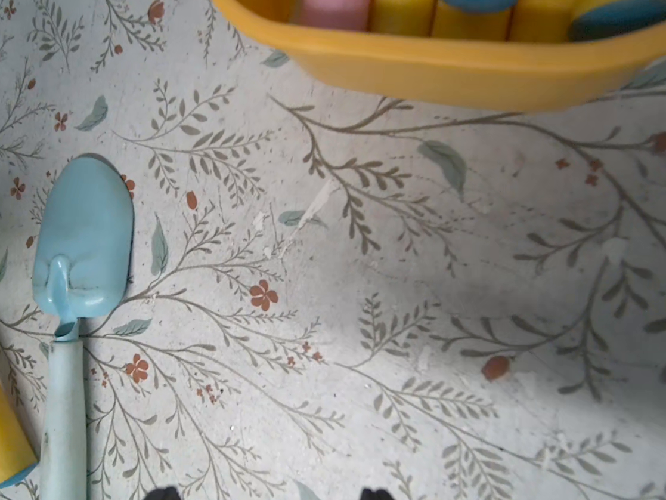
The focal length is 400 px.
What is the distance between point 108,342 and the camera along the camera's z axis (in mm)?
220

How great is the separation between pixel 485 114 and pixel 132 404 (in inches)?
8.79

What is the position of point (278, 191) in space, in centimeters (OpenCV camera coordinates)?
(-2.8, -2.6, 19.7)

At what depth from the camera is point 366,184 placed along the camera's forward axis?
0.186 m

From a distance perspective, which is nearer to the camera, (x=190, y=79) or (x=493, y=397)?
(x=493, y=397)

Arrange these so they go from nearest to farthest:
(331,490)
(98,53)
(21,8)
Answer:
1. (331,490)
2. (98,53)
3. (21,8)

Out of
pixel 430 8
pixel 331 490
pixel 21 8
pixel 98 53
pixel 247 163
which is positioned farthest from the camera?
pixel 21 8

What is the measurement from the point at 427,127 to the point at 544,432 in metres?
0.121

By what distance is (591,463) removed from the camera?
158mm

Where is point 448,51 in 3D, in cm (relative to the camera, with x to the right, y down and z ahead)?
(2.8, -4.7, 11.4)

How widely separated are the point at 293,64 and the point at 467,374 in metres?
0.153

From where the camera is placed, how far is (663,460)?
0.501 ft

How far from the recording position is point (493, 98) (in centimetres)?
14.9

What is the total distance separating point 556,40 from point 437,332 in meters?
0.101

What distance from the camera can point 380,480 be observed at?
6.90 inches

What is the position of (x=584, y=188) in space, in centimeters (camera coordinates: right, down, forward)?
(9.0, -2.0, 16.5)

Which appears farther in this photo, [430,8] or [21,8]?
[21,8]

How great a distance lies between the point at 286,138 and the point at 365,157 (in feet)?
0.132

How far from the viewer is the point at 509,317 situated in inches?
6.61

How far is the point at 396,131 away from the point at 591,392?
12.0 centimetres

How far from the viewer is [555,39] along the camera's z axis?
5.63 inches

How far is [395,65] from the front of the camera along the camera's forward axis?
125mm

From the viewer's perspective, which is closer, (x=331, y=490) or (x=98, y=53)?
(x=331, y=490)
